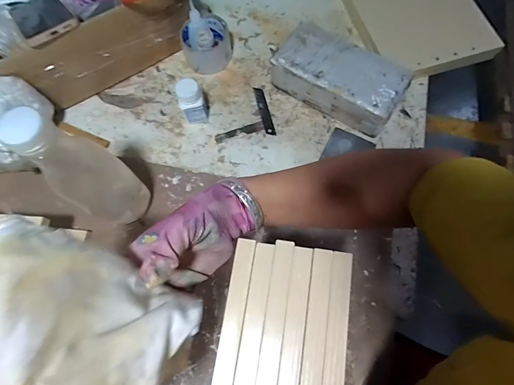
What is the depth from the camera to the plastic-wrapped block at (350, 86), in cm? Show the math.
Opposite edges: (279, 47), (396, 107)
Actual span parallel to the image plane ≈ 21.6 cm
Span in the image = √((396 - 279)² + (107 - 47)²) = 131 px
Focal length ≈ 320 px
Depth = focal length × actual span / span in the image = 320 × 21.6 / 131 = 52.8 cm
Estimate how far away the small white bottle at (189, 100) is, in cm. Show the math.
Opposite edges: (184, 78), (198, 123)
Actual span parallel to the image plane ≈ 7.5 cm
Span in the image = √((198 - 184)² + (123 - 78)²) = 47 px
Depth = focal length × actual span / span in the image = 320 × 7.5 / 47 = 51.1 cm
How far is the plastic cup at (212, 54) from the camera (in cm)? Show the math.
Opposite edges: (210, 15), (210, 74)
Actual span parallel to the image plane ≈ 10.4 cm
Span in the image = 74 - 15 = 59 px
Depth = focal length × actual span / span in the image = 320 × 10.4 / 59 = 56.4 cm
